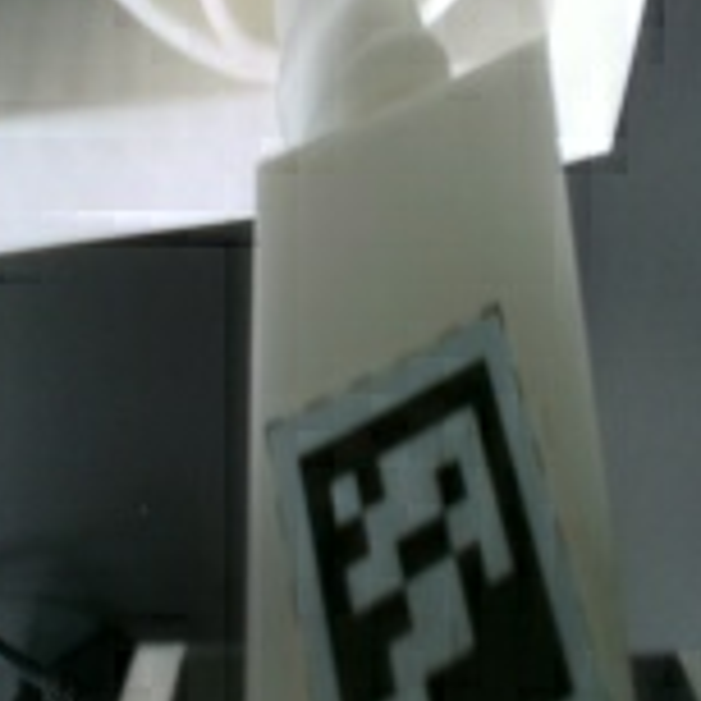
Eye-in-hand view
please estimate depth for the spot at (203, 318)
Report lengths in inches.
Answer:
about 8.8 in
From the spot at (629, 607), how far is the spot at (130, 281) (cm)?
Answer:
about 24.7 cm
